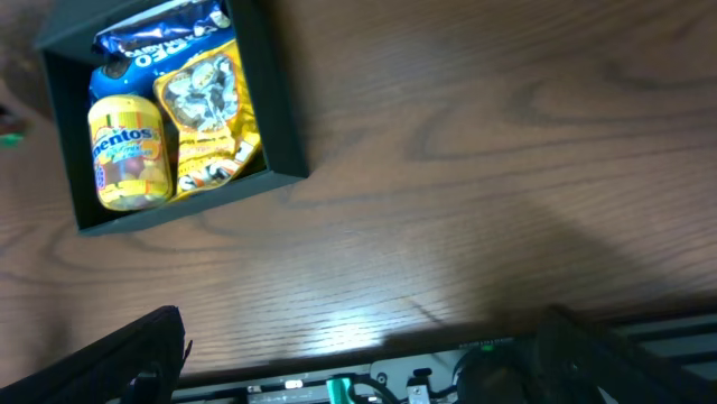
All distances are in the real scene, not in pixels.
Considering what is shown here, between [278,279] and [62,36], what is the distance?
0.300 m

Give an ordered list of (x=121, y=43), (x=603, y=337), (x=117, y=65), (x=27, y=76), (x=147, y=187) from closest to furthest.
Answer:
(x=603, y=337) → (x=147, y=187) → (x=121, y=43) → (x=117, y=65) → (x=27, y=76)

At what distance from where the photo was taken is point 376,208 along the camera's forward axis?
0.341 meters

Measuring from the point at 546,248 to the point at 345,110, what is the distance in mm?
218

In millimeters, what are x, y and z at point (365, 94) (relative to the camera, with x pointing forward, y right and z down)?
(345, 10, -100)

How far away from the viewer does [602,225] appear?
29.9cm

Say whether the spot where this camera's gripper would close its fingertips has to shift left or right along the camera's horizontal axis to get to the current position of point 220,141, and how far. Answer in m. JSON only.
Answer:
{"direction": "left", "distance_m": 0.116}

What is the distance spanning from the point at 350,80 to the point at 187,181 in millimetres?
175

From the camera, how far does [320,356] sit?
352mm

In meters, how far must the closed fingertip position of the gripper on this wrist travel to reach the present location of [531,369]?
0.216

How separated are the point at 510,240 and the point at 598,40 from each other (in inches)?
7.18

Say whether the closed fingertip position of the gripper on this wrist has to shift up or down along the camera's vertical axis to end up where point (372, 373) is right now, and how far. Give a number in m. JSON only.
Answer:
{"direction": "down", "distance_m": 0.115}

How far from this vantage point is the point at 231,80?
0.314m

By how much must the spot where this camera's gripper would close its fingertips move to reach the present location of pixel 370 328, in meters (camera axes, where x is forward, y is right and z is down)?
(0.246, 0.014, 0.085)

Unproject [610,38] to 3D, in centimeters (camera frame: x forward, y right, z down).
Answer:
(29.9, 21.2, -13.4)

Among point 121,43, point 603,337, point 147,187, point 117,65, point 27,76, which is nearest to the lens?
point 603,337

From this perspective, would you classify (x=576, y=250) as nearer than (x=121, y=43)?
Yes

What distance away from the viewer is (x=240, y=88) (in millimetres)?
312

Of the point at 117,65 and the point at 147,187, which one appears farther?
the point at 117,65

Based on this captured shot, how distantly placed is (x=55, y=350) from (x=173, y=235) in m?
0.212

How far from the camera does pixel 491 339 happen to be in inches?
12.30

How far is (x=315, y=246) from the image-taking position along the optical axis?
35.4cm

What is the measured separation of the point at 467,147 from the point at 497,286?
0.409ft

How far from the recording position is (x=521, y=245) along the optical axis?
0.313 metres

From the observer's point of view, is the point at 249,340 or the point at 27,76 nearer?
the point at 249,340

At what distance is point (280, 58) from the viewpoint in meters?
0.365

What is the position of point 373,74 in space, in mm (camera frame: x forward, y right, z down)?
(343, 17, -118)
